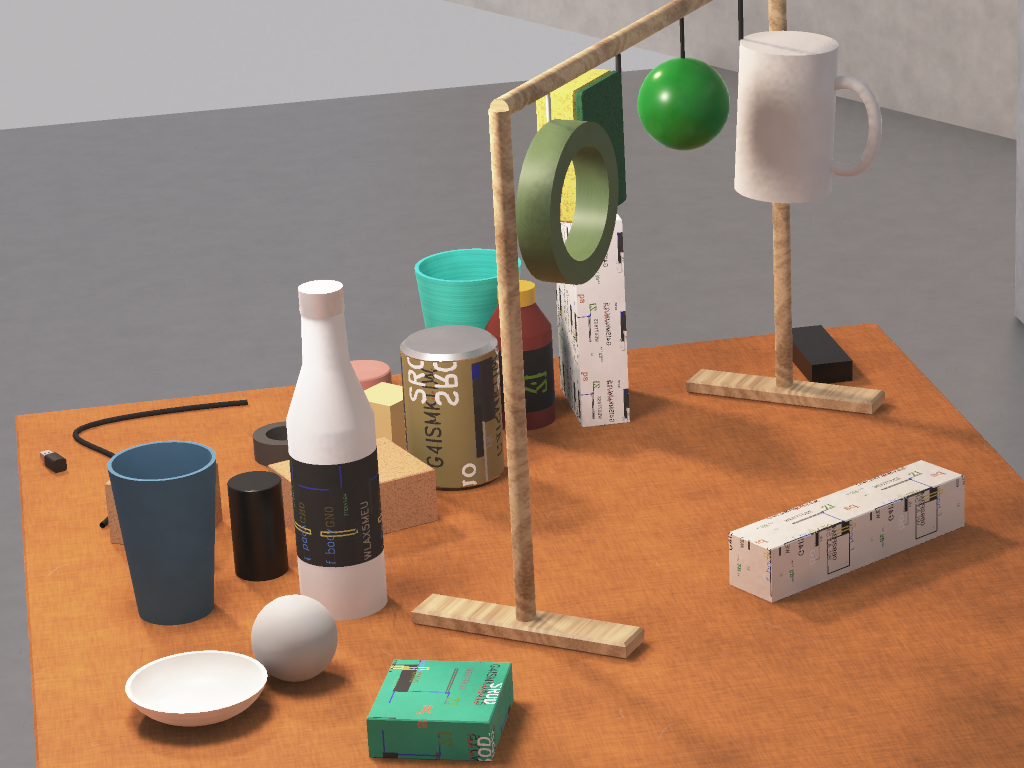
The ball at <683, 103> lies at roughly 2.1m from the camera.
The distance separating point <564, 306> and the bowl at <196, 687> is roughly 0.6m.
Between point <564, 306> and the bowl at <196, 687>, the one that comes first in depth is the bowl at <196, 687>.
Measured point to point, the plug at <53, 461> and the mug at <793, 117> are 0.6m apart.
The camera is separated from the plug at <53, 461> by 2.3m.
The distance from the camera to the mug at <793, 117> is 2.2m.
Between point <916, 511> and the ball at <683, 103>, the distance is 0.3m.
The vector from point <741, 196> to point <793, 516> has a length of 3.9m.
